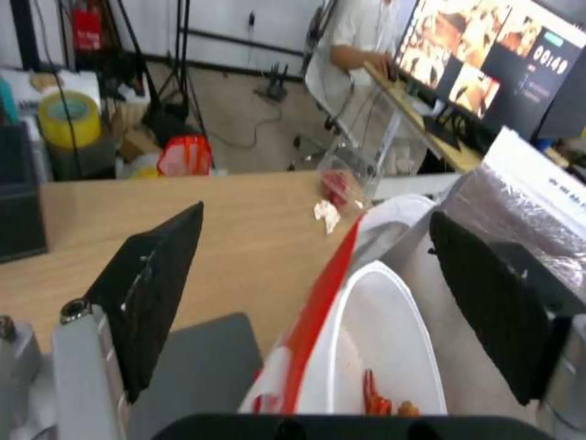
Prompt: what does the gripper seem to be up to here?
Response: it seems to be handling a white container with small reddish items in it over a table.

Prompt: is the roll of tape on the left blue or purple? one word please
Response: yellow

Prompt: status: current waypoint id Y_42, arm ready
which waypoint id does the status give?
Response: the current waypoint id is Y_42.

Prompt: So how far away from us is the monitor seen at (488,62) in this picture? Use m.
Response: 1.20 meters

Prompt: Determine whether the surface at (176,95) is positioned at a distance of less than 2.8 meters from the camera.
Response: yes

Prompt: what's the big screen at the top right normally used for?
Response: displaying video or computer output

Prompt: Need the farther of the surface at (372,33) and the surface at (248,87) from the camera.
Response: the surface at (248,87)

